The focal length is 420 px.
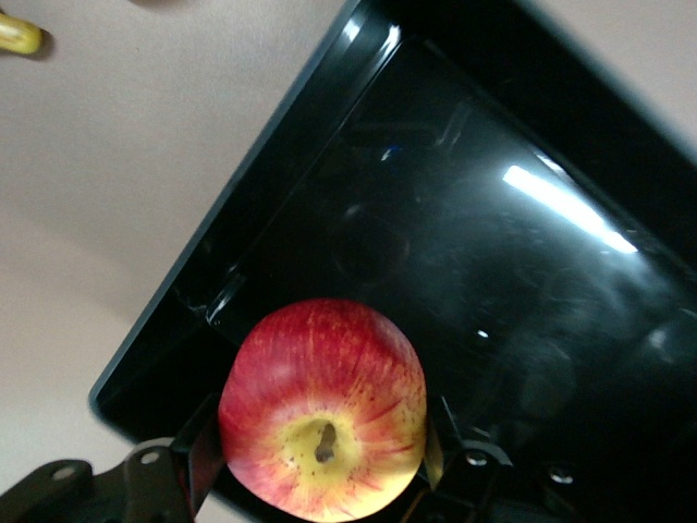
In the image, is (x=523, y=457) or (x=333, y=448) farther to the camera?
(x=523, y=457)

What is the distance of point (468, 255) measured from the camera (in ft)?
0.846

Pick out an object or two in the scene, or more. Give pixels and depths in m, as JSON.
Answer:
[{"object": "apple", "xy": [323, 409], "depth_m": 0.129}]

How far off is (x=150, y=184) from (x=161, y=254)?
4.6cm

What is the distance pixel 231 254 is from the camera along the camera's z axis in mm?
253

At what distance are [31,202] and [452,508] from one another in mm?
319

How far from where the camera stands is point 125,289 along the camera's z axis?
0.292 meters

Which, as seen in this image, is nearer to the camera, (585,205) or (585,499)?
(585,499)

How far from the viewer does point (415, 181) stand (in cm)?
24.8

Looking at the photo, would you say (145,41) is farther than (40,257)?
No

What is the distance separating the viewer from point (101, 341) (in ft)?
1.009

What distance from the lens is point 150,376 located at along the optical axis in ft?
0.763

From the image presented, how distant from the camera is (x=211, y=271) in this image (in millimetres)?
239

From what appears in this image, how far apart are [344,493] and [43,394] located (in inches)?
12.24

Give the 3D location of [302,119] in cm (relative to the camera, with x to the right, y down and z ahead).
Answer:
(-2.1, -6.1, 17.4)

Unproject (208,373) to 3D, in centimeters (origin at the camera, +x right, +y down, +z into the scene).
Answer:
(-9.1, 6.8, 26.6)

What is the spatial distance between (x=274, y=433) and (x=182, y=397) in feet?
0.439

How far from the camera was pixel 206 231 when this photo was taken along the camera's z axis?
0.162 metres
